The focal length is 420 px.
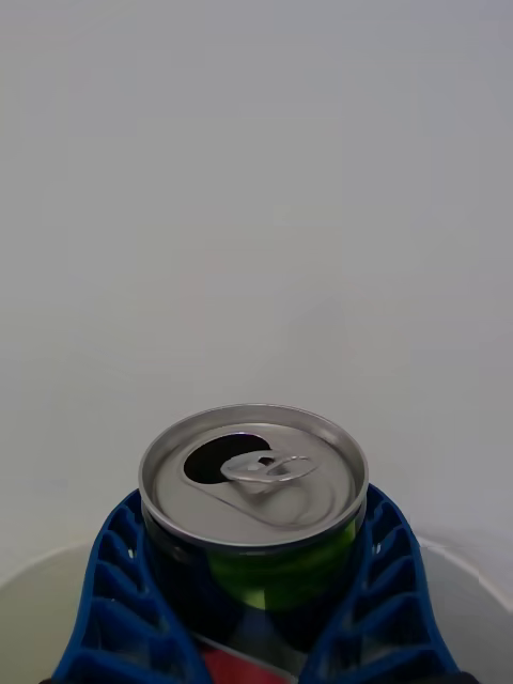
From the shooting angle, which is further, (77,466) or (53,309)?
(77,466)

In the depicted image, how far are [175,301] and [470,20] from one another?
253 mm

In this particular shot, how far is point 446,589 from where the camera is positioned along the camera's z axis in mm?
319

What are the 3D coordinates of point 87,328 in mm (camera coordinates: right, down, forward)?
(-121, -12, 308)

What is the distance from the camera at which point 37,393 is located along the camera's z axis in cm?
32.8

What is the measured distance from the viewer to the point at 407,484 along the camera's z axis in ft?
1.089

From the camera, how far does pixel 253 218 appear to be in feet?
0.941

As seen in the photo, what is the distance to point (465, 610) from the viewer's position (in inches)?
12.07

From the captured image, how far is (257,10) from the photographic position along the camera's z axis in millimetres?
256

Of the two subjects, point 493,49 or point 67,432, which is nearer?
point 493,49

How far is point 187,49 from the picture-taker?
264mm

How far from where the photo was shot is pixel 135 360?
31.3cm

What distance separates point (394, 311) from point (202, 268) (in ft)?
0.451

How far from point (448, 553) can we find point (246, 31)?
0.395 metres

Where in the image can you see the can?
(254, 485)

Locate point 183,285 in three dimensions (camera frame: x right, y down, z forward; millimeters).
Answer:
(-49, -42, 299)

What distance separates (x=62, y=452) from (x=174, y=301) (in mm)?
164

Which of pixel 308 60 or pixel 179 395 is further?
pixel 179 395
